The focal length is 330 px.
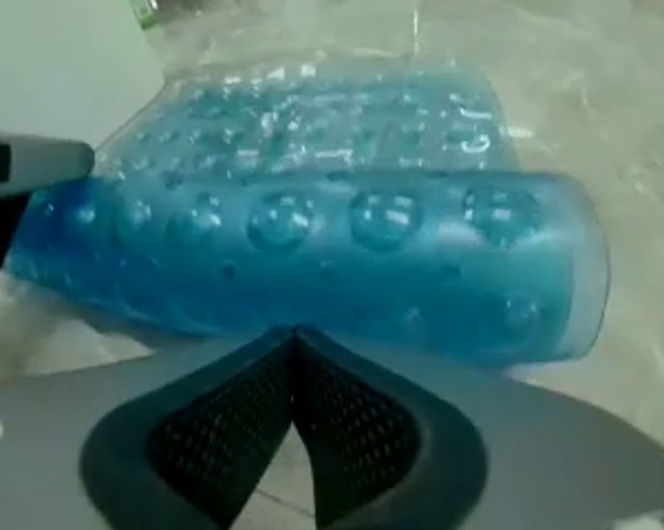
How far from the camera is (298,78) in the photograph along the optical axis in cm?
33.2

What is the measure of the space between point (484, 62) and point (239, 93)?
0.898ft

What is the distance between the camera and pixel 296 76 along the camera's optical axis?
0.34 m

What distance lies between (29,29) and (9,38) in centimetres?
2.4

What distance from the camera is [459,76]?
11.16 inches

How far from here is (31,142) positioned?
0.13m

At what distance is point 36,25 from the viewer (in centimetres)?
20.5

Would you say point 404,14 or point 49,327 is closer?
point 49,327

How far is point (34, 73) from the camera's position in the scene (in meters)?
0.23

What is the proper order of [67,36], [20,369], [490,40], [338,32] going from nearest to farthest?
[20,369] < [67,36] < [490,40] < [338,32]

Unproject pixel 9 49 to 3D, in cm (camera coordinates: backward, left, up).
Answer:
(-19.3, 31.6, 19.0)

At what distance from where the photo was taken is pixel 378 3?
0.45 metres

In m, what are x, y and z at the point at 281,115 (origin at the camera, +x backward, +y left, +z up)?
(-0.291, 0.047, 0.139)

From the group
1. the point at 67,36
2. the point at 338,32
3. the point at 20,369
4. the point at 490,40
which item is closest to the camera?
the point at 20,369

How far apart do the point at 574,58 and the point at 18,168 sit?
0.48 m

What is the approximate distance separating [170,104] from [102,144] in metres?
0.10

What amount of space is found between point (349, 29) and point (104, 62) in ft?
1.11

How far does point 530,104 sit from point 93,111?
1.523ft

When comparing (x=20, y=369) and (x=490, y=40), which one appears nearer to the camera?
(x=20, y=369)

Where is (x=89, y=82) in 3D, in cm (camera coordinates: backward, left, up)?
(-28.9, 28.4, 19.8)

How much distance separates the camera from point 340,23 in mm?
420

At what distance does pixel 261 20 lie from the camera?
0.50 meters

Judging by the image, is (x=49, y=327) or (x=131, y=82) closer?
(x=49, y=327)
